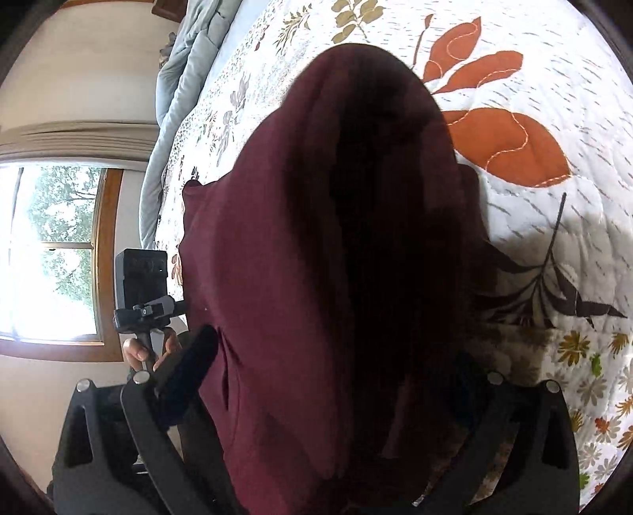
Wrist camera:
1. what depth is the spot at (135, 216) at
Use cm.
Roughly 136.4 cm.
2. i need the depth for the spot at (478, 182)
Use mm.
Roughly 81 mm.
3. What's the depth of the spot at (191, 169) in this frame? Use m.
Roughly 0.623 m.
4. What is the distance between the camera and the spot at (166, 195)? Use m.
Roughly 0.926 m.
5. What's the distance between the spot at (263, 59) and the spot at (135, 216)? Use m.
Roughly 1.642 m.
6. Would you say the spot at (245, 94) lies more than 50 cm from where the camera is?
Nope.
